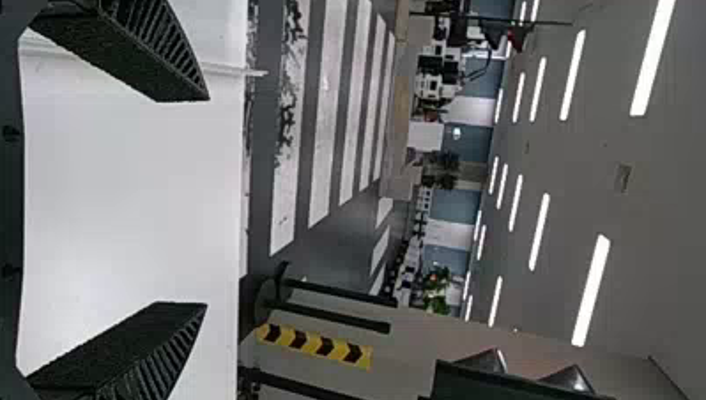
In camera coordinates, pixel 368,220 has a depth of 621 cm.
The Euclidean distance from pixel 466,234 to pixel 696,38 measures 998 cm.
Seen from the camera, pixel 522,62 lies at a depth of 1003 cm.
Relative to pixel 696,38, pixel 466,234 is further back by 965 cm.
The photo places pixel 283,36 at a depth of 236 cm.
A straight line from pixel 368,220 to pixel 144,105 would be 582 cm long.
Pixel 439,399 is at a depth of 164 cm.
